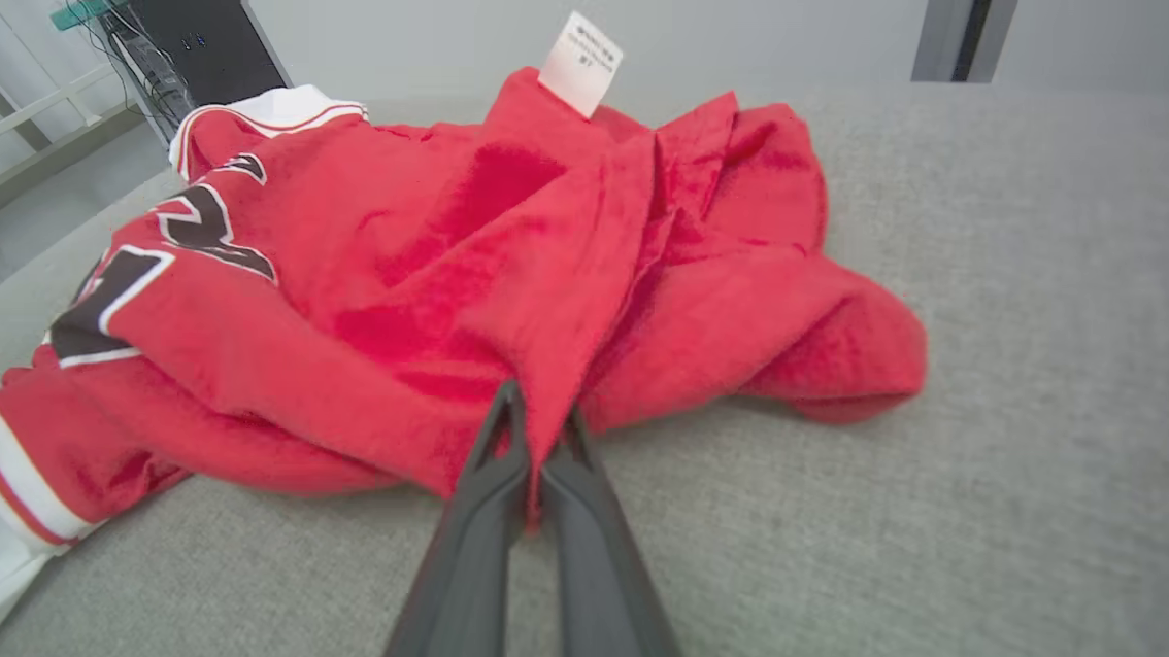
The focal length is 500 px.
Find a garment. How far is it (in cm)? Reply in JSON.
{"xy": [377, 269], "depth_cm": 17.7}
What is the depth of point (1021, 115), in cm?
18.7
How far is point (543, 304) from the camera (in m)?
0.12
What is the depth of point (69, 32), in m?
2.14
